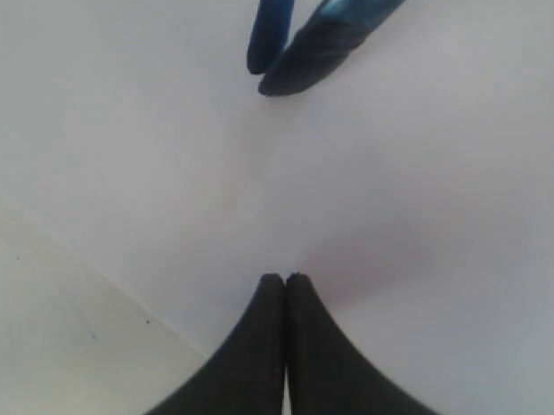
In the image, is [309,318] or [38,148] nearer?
[309,318]

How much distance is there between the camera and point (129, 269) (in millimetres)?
121

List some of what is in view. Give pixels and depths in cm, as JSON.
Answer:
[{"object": "white table", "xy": [57, 353], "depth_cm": 11.7}]

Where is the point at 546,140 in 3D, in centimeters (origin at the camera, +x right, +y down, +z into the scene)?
(9.6, -2.4, 15.7)

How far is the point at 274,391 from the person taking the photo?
0.223 feet

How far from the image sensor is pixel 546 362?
0.160 metres

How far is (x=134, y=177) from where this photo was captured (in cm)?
12.0

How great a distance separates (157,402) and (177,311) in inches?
0.99

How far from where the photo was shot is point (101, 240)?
119 mm

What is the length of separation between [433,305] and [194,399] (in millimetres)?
104

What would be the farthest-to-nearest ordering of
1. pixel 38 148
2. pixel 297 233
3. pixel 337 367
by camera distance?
pixel 297 233 > pixel 38 148 > pixel 337 367

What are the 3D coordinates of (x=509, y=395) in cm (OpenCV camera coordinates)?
(8.1, 6.6, 15.7)

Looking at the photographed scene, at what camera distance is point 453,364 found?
0.151 metres

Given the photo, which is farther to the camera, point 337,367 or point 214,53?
point 214,53

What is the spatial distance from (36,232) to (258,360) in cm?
7.2

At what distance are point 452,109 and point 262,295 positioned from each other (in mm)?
92

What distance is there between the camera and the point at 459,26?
145 mm

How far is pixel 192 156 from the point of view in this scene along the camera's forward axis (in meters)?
0.124
